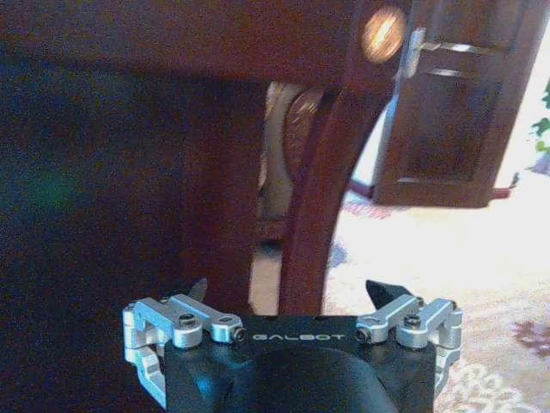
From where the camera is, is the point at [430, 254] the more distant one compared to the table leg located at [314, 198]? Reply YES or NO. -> YES
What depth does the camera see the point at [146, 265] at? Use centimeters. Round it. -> That's 76 cm.
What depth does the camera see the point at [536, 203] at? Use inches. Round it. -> It's 99 in away.
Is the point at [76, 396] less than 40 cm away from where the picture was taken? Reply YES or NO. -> NO
